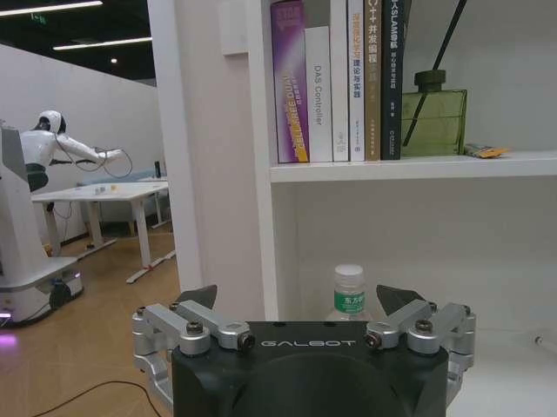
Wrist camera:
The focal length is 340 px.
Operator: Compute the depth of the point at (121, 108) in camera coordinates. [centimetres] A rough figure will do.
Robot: 475 cm.
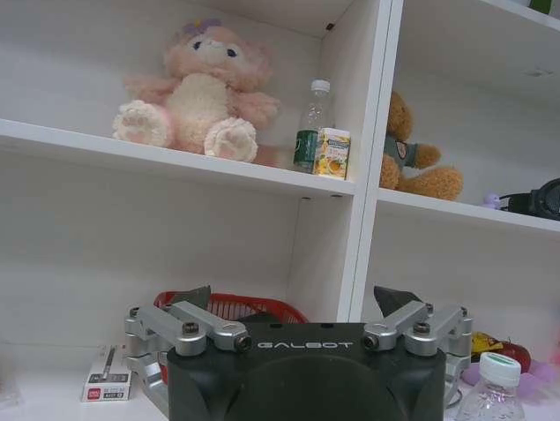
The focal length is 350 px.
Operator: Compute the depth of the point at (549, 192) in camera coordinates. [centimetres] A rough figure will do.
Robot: 70 cm.
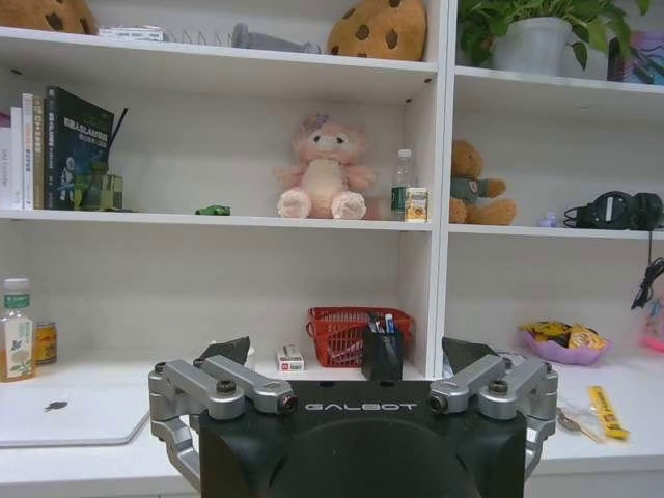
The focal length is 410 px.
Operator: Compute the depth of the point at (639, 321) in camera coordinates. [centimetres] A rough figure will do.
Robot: 124 cm.
